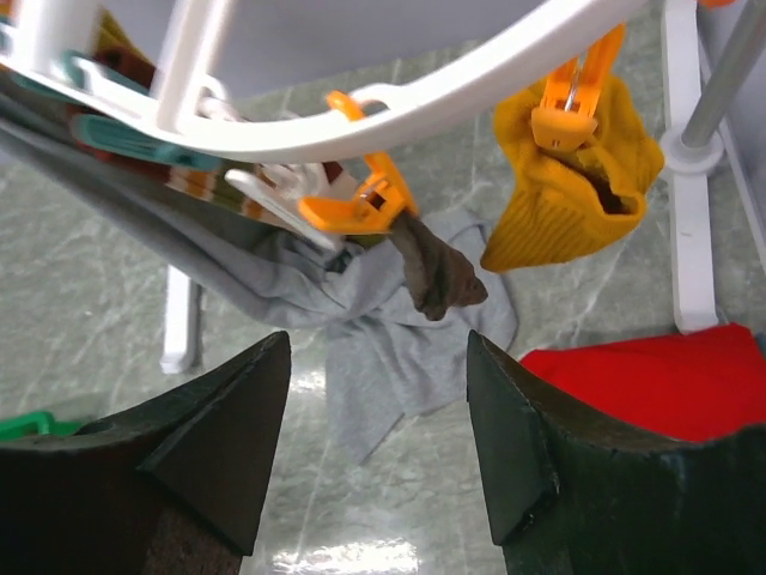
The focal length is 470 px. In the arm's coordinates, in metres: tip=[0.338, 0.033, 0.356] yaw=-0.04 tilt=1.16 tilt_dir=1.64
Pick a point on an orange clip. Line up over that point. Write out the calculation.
Orange clip: pixel (381, 198)
Going straight down, the gripper lands at: (478, 393)
Gap right in the picture ≈ -0.002 m
Gap up in the picture ≈ 0.056 m
Picture right, in the arm's axes = (cos(yaw), sin(yaw)) = (cos(-0.04), sin(-0.04)) = (0.999, -0.040)
Picture up, in the arm's axes = (-sin(yaw), cos(yaw)) = (0.040, 0.999)
Move = gap right × picture right + gap up × picture up = -0.002 × (0.999, -0.040) + 0.056 × (0.040, 0.999) = (0.000, 0.056) m
New position = tip + move = (0.338, 0.033) + (0.000, 0.056) = (0.338, 0.089) m
Distance to move = √(0.000² + 0.056²) = 0.056 m
Already lined up (within 0.02 m)? 0.056 ≥ 0.02, so no
